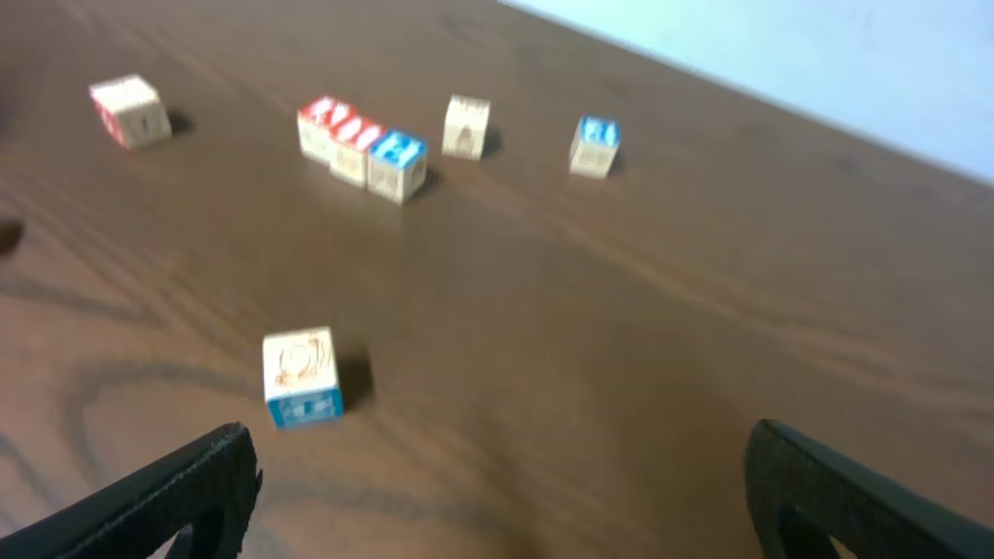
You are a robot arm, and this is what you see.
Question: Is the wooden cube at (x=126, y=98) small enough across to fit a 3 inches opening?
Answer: yes

